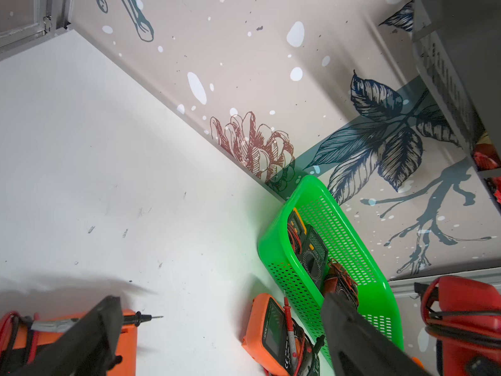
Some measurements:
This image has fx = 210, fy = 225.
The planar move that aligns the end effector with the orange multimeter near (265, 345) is 58 millimetres right and 227 millimetres down.
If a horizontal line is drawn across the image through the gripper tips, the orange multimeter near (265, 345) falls below it.
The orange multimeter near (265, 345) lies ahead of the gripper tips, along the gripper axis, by 102 millimetres.
